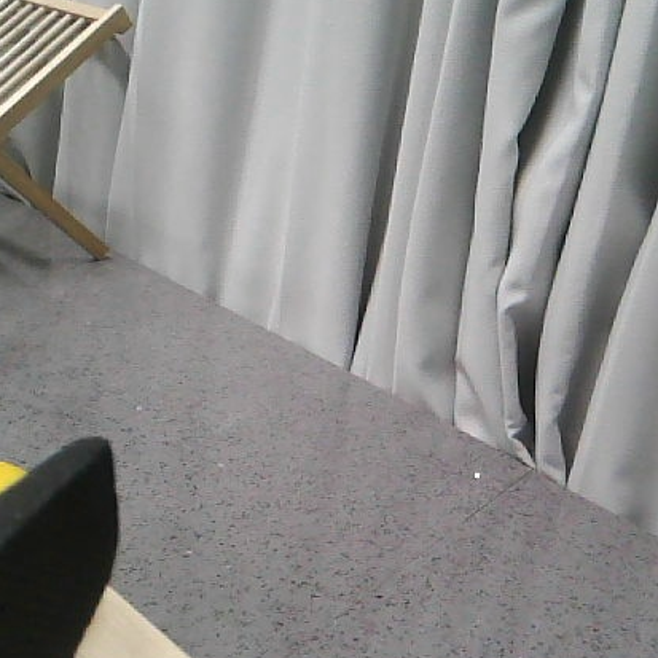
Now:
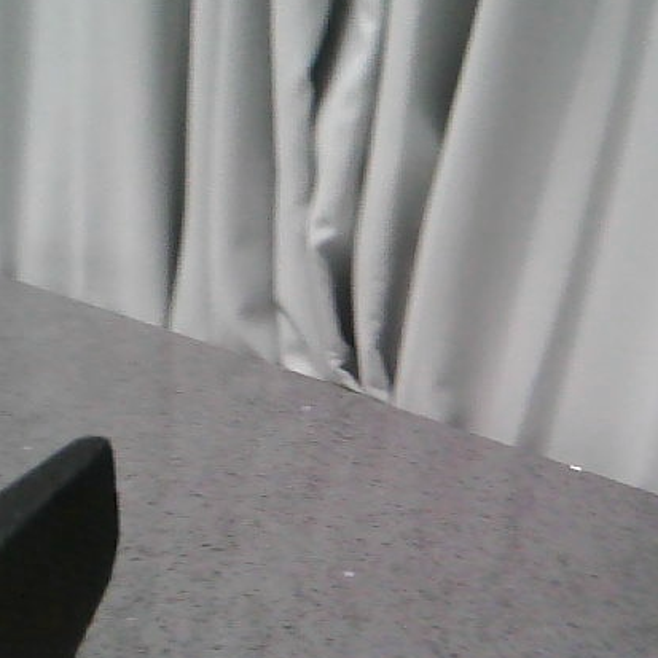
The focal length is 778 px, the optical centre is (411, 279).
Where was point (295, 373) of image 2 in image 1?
[469, 436]
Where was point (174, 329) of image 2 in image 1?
[356, 372]
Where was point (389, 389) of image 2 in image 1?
[565, 469]
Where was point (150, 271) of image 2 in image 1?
[340, 313]
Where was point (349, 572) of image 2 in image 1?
[518, 655]
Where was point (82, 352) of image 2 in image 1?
[272, 383]
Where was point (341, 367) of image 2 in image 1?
[517, 437]
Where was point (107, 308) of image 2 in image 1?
[296, 342]
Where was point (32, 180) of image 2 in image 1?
[245, 217]
